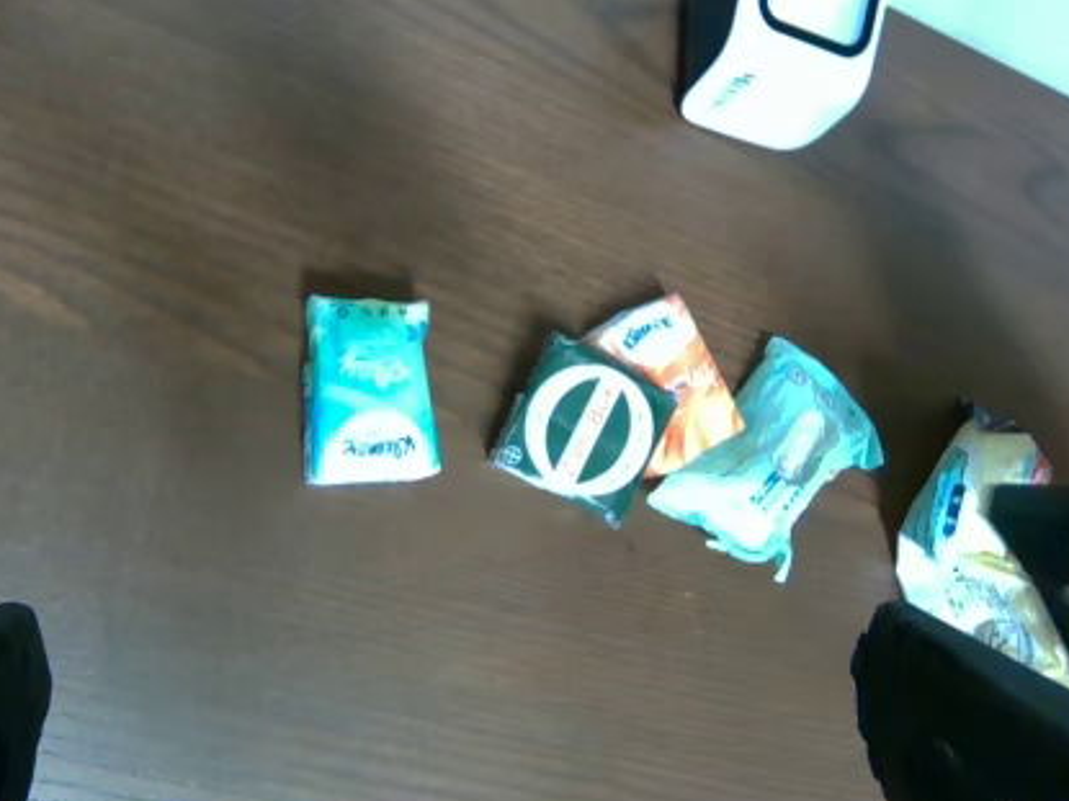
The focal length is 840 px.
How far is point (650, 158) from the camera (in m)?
0.450
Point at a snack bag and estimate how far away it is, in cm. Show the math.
Location: (652, 338)
Endpoints: (635, 310), (697, 454)
Span in the image = sqrt((697 - 635)^2 + (454 - 310)^2) = 157 px
Actual span: about 7.2 cm
Depth = focal length * actual span / span in the image = 840 * 7.2 / 157 = 38.5 cm
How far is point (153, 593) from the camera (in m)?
0.319
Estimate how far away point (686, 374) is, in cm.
39.0
